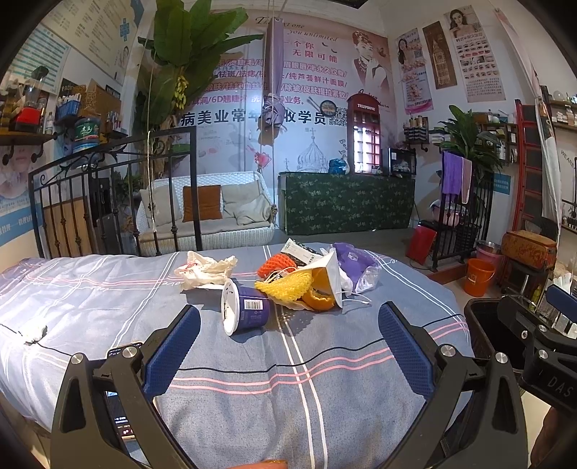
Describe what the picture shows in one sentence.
Two black gripper arms with blue pads reach over a striped grey-blue cloth with a small pile of colourful items on it, in a cluttered, high-ceilinged room with posters on the walls.
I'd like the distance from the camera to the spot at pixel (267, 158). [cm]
263.3 centimeters.
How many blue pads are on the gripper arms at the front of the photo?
Two.
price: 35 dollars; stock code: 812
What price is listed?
The listed price is 35 dollars.
